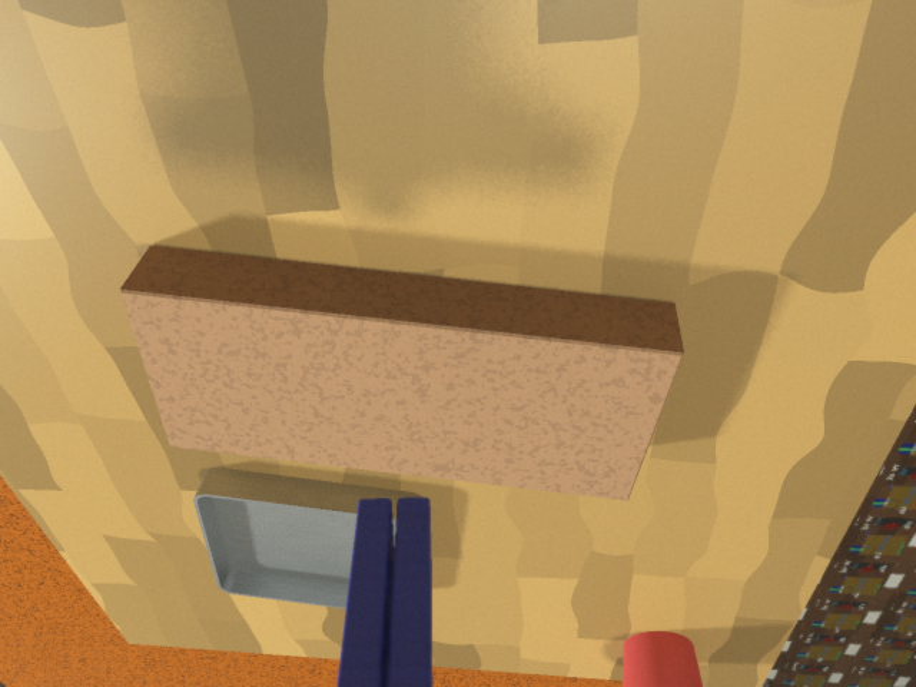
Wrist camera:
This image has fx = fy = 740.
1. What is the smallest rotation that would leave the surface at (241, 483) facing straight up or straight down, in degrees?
About 90 degrees.
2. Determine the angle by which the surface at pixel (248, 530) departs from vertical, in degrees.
About 90 degrees.
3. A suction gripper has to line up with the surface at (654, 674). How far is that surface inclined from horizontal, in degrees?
About 86 degrees.
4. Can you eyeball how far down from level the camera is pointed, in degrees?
About 47 degrees.
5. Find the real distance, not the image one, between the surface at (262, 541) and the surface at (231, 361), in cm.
About 15.7 cm.
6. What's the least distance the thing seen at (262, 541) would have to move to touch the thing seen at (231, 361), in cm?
About 4.5 cm.
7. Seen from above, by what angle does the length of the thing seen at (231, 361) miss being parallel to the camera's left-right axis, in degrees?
About 4 degrees.
